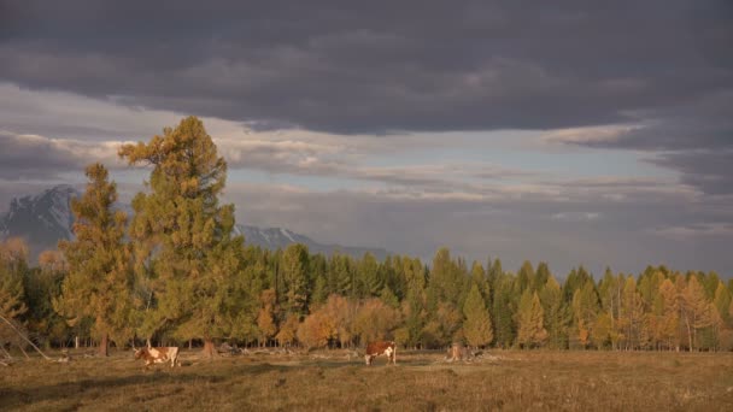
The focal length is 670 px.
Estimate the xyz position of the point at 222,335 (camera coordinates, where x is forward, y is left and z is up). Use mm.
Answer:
(46031, 9896, -8903)

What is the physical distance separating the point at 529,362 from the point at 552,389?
2648cm

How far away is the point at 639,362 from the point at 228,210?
110ft

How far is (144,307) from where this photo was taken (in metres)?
49.7

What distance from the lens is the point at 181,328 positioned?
44625mm

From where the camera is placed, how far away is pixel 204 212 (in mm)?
45250

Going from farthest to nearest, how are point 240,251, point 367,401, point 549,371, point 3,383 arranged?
point 240,251 > point 549,371 > point 3,383 > point 367,401

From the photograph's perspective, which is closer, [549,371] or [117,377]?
[117,377]

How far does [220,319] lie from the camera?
4456 centimetres

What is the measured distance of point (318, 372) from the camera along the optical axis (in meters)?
33.5

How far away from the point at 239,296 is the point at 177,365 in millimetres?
8239

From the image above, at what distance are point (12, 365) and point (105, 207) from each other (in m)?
17.9

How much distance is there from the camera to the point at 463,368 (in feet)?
132

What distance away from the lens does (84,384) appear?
27531mm

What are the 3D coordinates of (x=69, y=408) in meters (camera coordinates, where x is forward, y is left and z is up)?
(21.69, 9.62, -6.57)

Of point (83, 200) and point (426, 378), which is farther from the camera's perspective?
point (83, 200)

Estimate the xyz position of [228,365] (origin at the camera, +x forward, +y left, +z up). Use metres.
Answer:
(38.00, 7.83, -9.06)

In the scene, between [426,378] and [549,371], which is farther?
[549,371]

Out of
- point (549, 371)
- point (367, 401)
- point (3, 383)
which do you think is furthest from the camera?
point (549, 371)

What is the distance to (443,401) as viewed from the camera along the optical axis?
22.8 metres

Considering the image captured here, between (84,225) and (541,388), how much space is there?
3952cm

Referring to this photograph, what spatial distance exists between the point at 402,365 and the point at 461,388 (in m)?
15.5

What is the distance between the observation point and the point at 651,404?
73.2 ft
